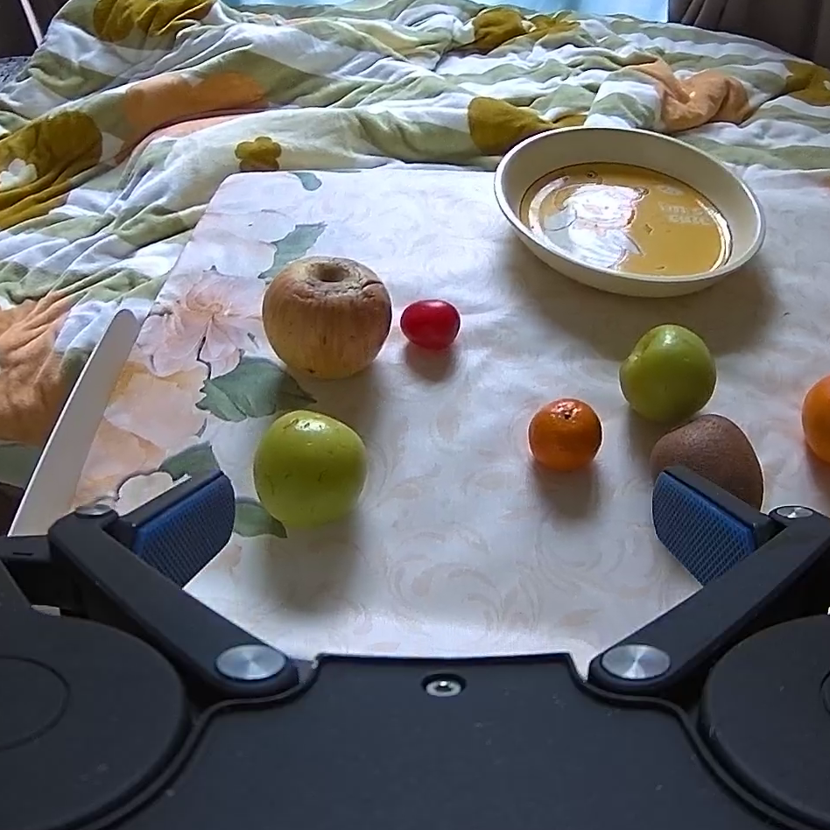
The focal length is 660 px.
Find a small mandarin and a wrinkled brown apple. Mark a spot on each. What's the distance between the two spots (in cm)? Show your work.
Small mandarin: at (565, 432), depth ≈ 30.4 cm
Wrinkled brown apple: at (327, 327), depth ≈ 32.4 cm
Offset across the image ≈ 12.6 cm
Depth offset = 32.4 - 30.4 = 2.0 cm
Distance = √(offset across the image² + depth offset²) = √(12.6² + 2.0²) = 12.8 cm
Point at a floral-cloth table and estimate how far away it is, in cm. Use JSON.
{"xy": [445, 555], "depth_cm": 28.8}
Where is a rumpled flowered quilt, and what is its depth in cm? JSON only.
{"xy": [94, 170], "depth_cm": 89.4}
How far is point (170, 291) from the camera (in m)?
0.410
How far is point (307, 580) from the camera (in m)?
0.279
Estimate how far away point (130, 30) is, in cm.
98.2
